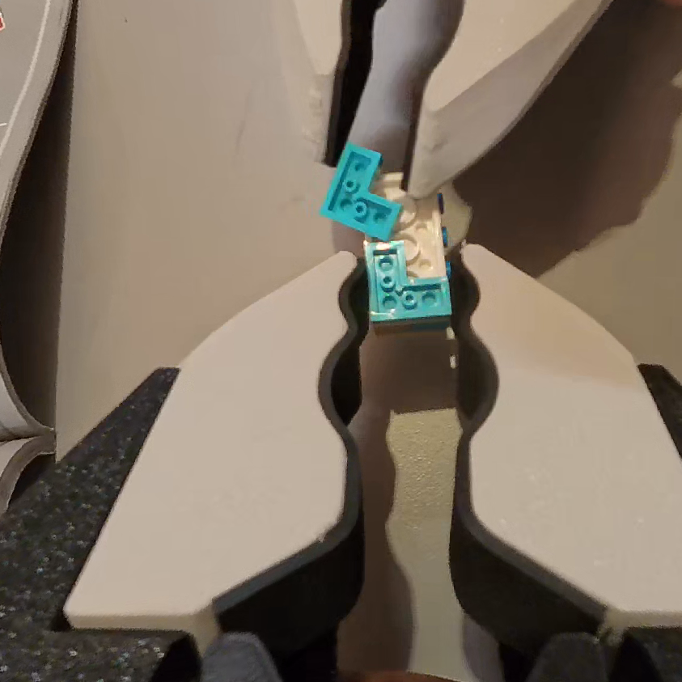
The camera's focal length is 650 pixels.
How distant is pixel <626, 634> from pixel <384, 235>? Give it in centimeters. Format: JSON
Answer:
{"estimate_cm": 8.6}
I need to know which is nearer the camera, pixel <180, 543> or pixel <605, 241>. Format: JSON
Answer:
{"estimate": "pixel <180, 543>"}
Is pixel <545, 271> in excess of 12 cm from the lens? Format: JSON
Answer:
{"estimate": true}
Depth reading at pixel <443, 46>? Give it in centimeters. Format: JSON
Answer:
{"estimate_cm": 19.4}
